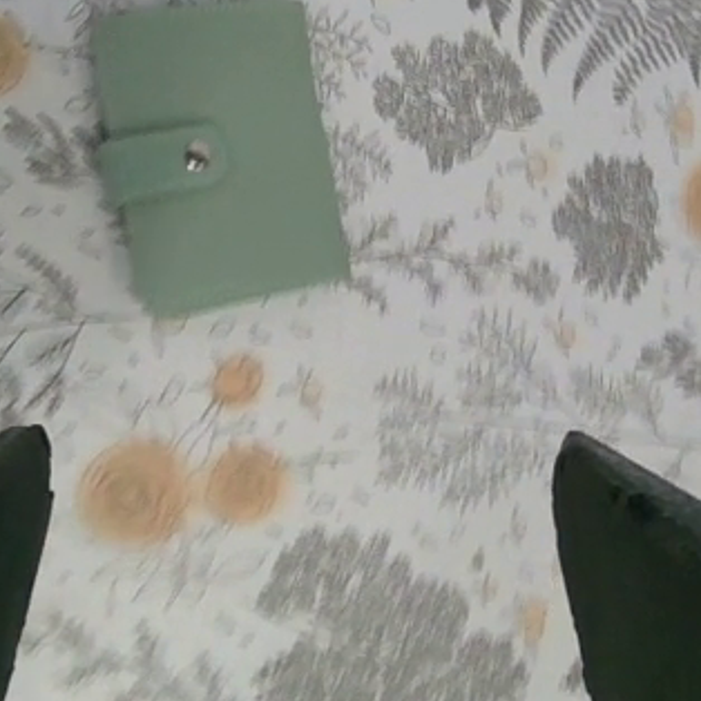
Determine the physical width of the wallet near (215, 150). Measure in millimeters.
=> 85 mm
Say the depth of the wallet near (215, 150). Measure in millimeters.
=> 337 mm
